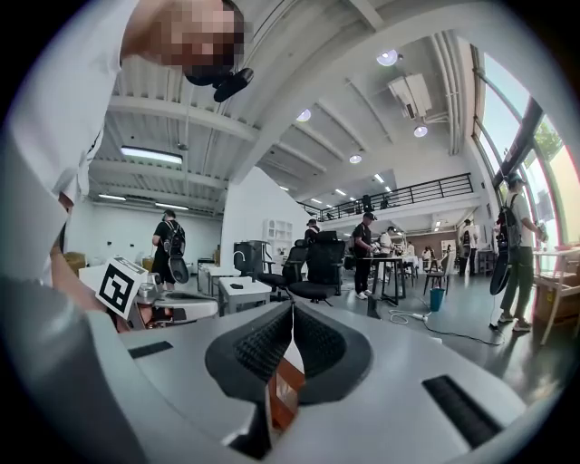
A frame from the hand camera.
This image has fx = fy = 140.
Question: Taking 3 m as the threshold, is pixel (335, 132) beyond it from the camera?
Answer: yes

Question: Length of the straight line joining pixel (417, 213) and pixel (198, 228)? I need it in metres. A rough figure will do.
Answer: Roughly 8.91 m.

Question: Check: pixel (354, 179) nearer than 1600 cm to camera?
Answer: yes

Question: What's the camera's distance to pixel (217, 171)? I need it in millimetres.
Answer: 2860 mm from the camera.

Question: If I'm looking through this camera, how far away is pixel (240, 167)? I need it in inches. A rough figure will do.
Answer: It's about 92 in away.

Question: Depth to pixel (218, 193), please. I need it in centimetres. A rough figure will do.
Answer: 410 cm or so.

